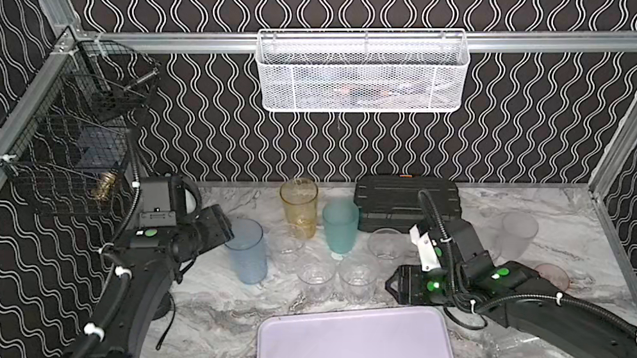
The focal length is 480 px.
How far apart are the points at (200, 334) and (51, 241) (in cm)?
32.7
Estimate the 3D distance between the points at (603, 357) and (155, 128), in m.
1.04
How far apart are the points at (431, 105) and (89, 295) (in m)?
0.82
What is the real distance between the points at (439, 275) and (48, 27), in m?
0.85
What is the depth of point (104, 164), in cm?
86.1
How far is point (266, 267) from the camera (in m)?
1.06
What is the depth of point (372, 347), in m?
0.97
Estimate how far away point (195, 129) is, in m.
1.15
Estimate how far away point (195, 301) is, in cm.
101.6
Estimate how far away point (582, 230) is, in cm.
114.5
